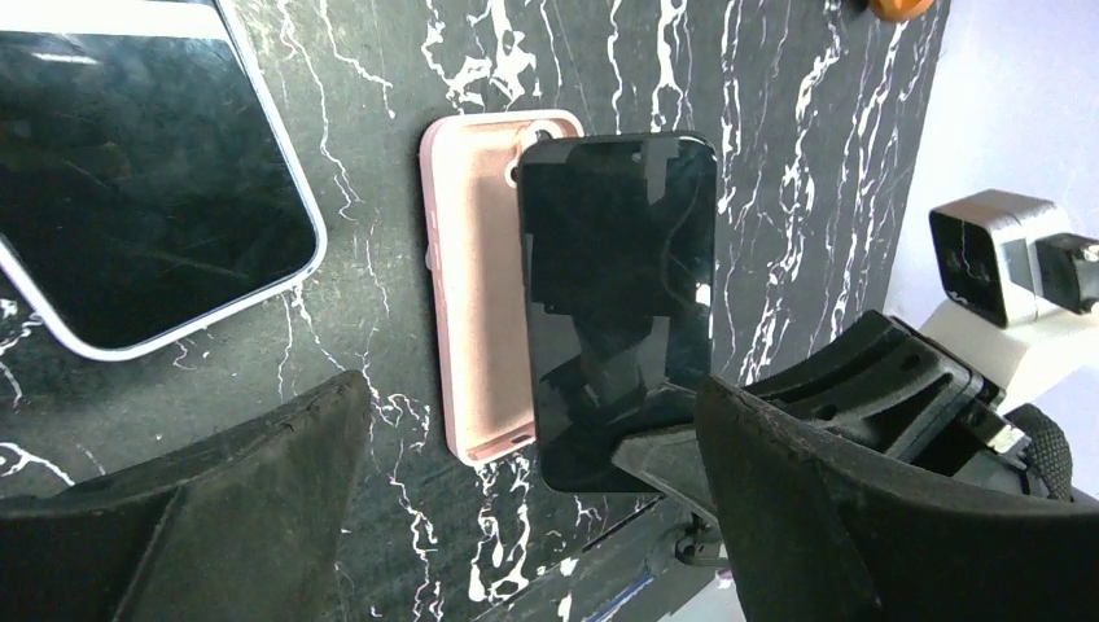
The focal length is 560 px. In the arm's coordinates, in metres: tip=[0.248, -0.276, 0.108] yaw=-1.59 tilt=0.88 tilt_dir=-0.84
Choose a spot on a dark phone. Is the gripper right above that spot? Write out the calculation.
Dark phone: pixel (616, 191)
Spot straight below the gripper: (377, 306)
Gap right in the image ≈ 0.062 m
Gap up in the image ≈ 0.043 m
Image right, in the arm's axes = (cos(yaw), sin(yaw)) = (cos(-1.59), sin(-1.59)) = (-0.019, -1.000)
Image up, in the arm's axes = (-sin(yaw), cos(yaw)) = (1.000, -0.019)
Move = gap right · image right + gap up · image up = 0.062 · (-0.019, -1.000) + 0.043 · (1.000, -0.019) = (0.042, -0.063) m
Target = tip + move = (0.248, -0.276) + (0.042, -0.063) = (0.290, -0.339) m
Length of the move = √(0.042² + (-0.063)²) = 0.076 m
Lined up (within 0.02 m)? 0.076 ≥ 0.02, so no
